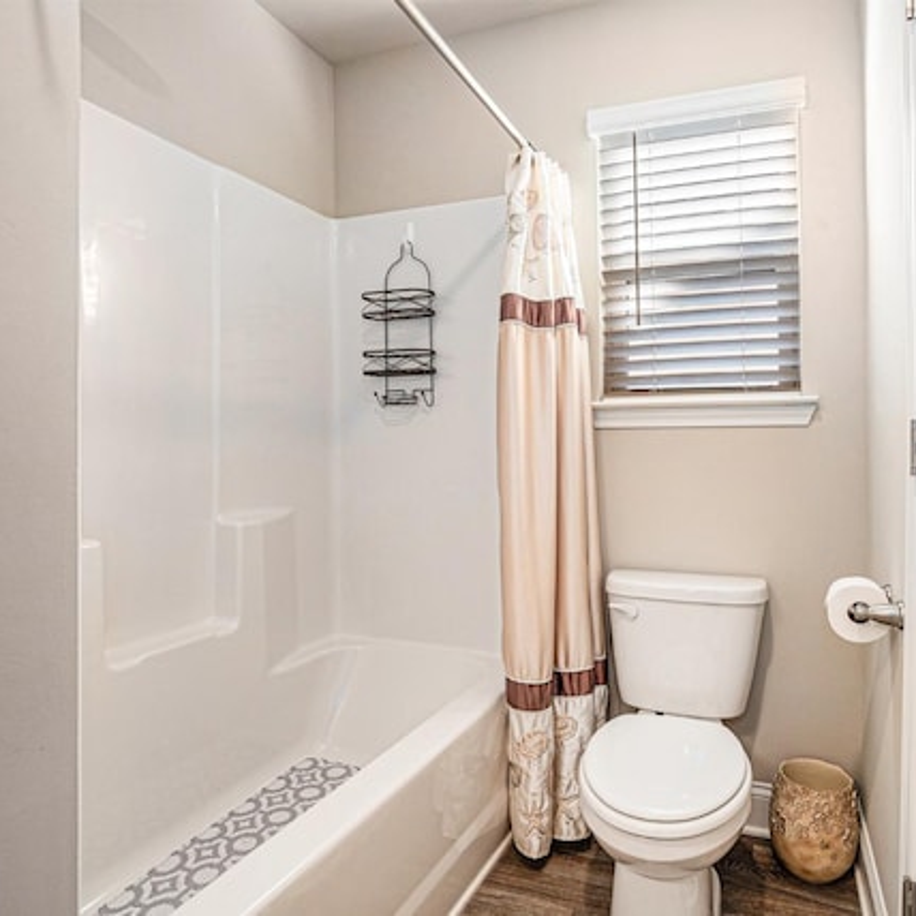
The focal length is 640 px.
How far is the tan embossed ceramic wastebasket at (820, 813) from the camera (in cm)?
166.4
